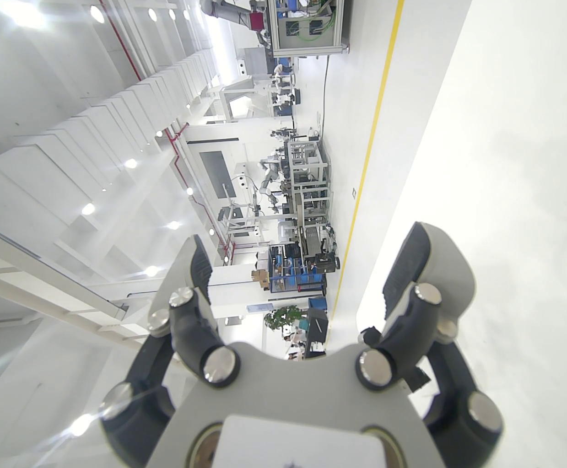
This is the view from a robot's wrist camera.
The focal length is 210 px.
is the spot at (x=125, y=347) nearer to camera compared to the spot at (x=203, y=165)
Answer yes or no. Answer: yes
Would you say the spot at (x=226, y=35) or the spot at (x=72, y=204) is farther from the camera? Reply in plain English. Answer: the spot at (x=226, y=35)
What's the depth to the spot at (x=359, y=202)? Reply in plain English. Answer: Approximately 2.62m.
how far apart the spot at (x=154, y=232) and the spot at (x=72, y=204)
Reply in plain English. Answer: Roughly 2.14m in a straight line.
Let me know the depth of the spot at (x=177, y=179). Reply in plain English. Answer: Approximately 5.85m.
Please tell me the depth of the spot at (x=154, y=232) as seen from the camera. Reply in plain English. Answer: Approximately 5.31m.
